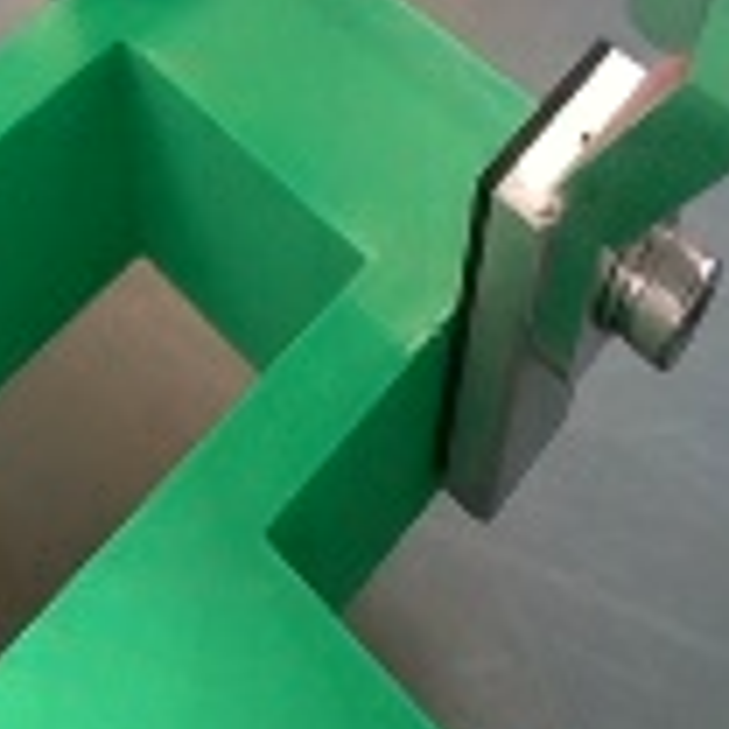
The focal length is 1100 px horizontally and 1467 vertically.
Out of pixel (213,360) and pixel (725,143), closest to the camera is pixel (725,143).
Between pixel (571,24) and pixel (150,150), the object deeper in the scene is pixel (571,24).
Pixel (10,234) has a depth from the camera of 15 centimeters.
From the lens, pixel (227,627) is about 11 centimeters away.
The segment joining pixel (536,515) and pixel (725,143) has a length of 9 centimeters.
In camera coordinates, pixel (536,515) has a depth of 19 centimeters.
